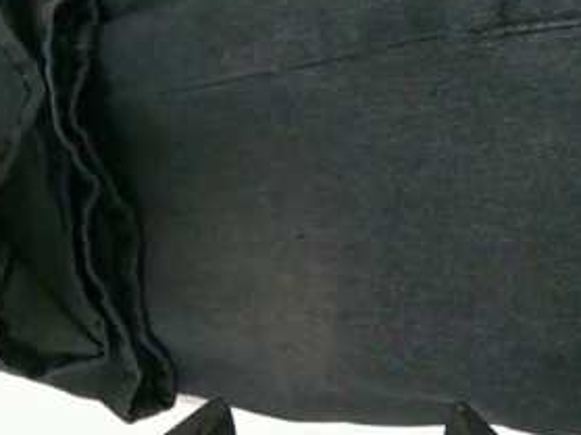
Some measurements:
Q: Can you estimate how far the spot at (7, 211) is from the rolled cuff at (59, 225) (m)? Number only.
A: 0.026
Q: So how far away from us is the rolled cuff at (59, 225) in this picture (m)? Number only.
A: 0.393
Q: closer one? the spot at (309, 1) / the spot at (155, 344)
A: spot at (309, 1)
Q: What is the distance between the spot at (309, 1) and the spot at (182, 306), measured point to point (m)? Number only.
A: 0.156
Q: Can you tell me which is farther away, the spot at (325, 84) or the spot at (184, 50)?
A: spot at (184, 50)
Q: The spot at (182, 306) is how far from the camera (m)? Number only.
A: 0.376
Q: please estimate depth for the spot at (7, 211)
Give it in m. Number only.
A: 0.397
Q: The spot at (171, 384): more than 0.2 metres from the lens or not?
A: yes
